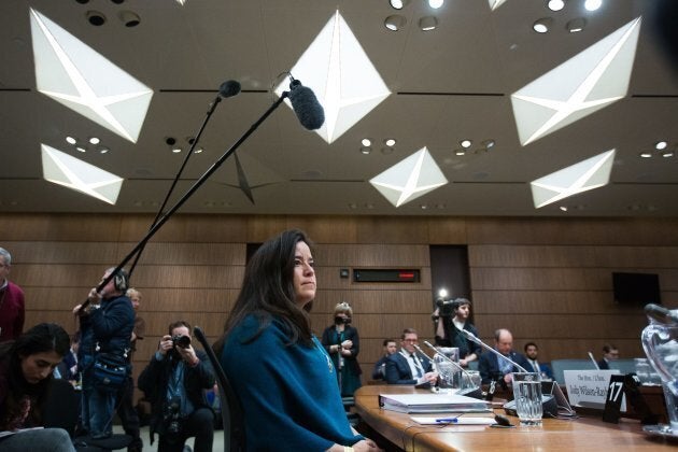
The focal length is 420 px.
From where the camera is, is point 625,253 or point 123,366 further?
point 625,253

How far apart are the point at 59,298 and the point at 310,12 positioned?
718 centimetres

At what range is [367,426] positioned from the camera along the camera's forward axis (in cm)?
212

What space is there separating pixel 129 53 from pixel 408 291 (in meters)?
6.04

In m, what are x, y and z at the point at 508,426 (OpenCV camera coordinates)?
(0.43, 0.51, 1.08)

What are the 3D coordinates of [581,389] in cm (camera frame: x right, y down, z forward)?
(83, 56, 145)

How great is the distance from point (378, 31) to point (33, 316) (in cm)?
782

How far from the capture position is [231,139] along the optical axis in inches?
224

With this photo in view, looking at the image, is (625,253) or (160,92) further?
(625,253)

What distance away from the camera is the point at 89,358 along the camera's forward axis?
2645mm

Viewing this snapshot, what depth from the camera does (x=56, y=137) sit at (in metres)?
5.59

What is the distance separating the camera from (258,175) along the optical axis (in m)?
6.73

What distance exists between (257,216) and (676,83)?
6742 mm

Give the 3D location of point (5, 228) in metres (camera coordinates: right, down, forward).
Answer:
(-6.44, 0.05, 8.22)

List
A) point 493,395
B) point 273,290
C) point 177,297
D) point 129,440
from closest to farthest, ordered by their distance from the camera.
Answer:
point 273,290, point 493,395, point 129,440, point 177,297

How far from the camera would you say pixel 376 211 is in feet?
27.3

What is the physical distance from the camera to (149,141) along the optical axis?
5.68 meters

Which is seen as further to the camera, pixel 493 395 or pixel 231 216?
pixel 231 216

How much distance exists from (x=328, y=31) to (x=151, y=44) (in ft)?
5.60

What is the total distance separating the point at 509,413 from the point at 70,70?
515cm

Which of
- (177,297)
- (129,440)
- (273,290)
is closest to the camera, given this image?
(273,290)

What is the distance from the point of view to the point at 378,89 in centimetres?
479

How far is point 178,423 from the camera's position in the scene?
8.94 ft
